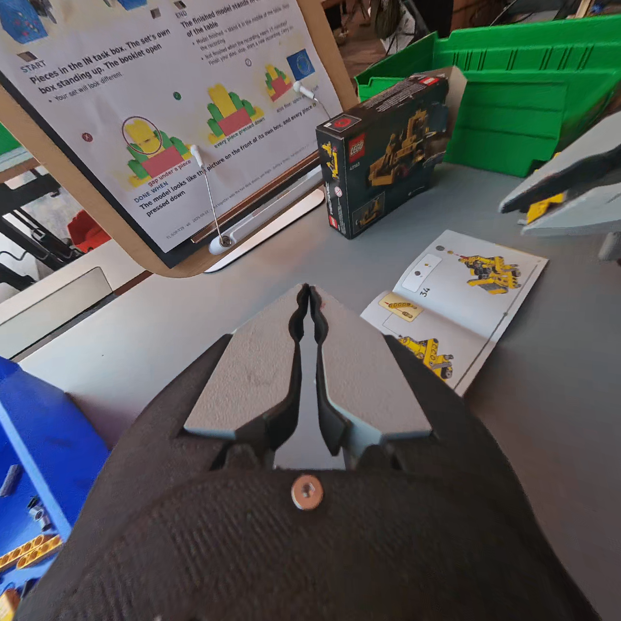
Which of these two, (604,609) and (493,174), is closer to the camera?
(604,609)

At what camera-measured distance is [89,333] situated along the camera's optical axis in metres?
0.336

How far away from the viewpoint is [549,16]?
58.8 centimetres

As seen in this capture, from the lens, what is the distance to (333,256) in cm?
32.6

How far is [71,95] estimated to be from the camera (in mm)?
206

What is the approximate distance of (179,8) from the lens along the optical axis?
0.233m

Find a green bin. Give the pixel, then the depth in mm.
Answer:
(520, 84), 276 mm

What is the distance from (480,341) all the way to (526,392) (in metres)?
0.046

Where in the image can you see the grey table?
(266,299)

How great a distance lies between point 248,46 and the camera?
267 mm

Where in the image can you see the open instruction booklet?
[470,302]

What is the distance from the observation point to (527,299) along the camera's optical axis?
0.238 meters

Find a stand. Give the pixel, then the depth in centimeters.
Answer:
(168, 134), 24.2 centimeters

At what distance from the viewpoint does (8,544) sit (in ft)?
0.666

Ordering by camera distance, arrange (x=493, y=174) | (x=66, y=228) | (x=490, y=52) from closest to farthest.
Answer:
(x=493, y=174), (x=490, y=52), (x=66, y=228)

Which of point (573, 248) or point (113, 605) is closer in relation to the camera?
point (113, 605)

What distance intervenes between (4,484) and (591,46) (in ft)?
2.704

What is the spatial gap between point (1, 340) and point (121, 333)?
8.00 inches

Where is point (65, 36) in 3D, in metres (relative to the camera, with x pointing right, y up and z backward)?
(-0.187, 0.210, -0.199)

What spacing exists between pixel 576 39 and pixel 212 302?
0.604 meters

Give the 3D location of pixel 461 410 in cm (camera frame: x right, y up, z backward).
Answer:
(4.0, -2.7, -6.9)
